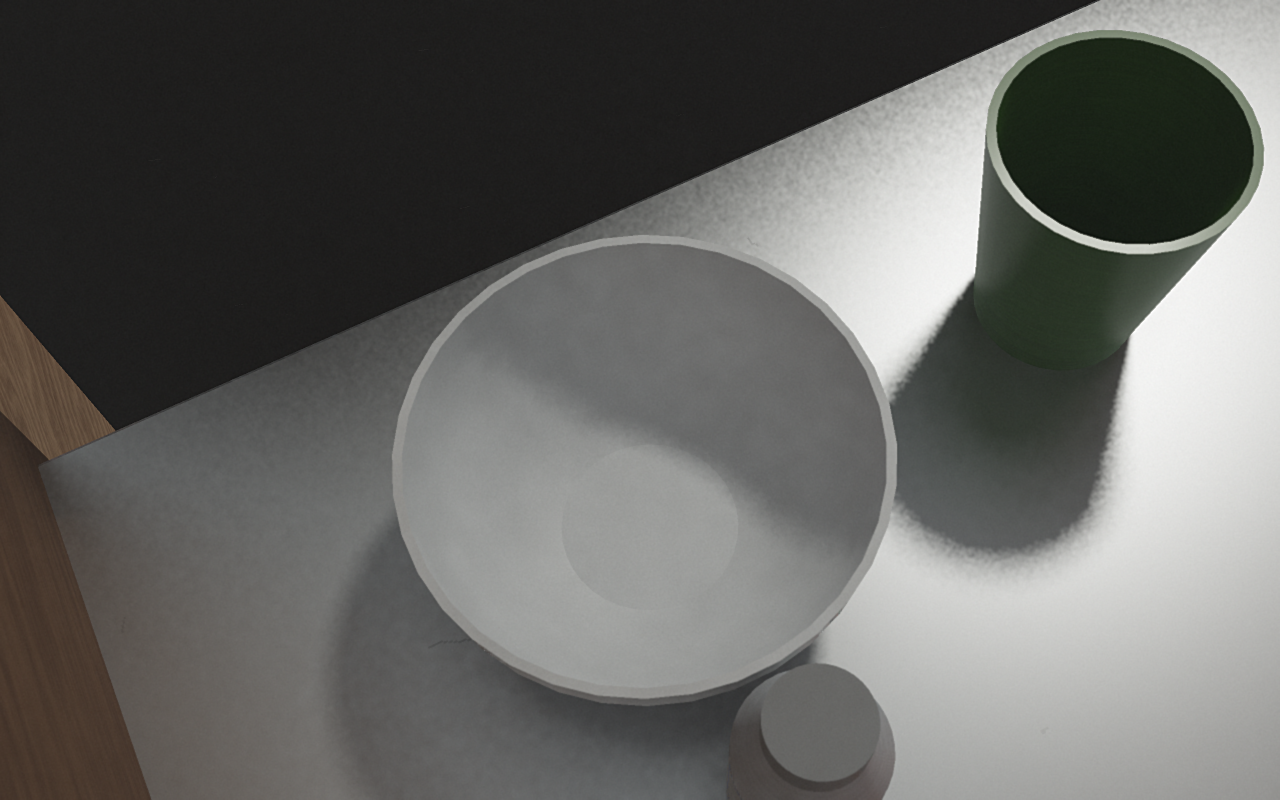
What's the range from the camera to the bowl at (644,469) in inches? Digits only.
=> 19.9
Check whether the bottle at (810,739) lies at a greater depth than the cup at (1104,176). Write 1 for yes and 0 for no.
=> 0
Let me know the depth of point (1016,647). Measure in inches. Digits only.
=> 18.8
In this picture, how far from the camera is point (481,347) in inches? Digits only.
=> 18.8
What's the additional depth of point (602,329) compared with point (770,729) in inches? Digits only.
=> 5.1
